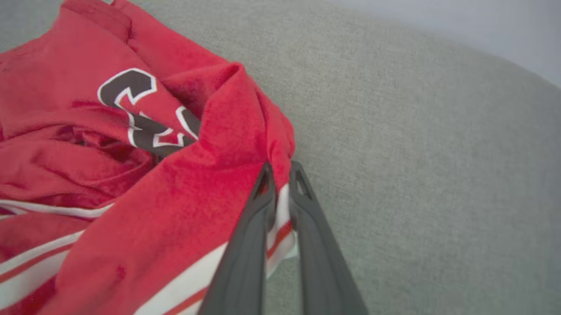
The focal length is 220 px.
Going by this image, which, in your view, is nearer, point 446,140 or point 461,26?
point 446,140

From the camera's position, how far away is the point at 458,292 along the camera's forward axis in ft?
0.48

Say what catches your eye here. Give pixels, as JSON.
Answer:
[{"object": "garment", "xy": [131, 196]}]

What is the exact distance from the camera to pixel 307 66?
20.1cm

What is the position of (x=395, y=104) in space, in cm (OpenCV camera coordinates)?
(10.5, -4.7, 19.3)

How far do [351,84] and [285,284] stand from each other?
6.87 inches

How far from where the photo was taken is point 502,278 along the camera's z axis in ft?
0.49

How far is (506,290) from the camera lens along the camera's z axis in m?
0.15

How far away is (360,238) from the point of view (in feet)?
0.50

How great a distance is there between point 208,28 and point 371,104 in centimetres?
17.7

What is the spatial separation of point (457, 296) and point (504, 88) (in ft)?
0.72

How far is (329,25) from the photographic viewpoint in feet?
0.75

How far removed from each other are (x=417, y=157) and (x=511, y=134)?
0.11 m

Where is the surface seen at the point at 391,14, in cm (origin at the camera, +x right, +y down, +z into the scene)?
(19.3, -24.6, 36.3)

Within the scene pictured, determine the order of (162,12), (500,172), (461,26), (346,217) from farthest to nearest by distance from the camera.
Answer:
(461,26), (162,12), (500,172), (346,217)

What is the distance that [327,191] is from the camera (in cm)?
16.2

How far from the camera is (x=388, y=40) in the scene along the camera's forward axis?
0.743ft

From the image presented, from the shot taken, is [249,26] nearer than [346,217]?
No
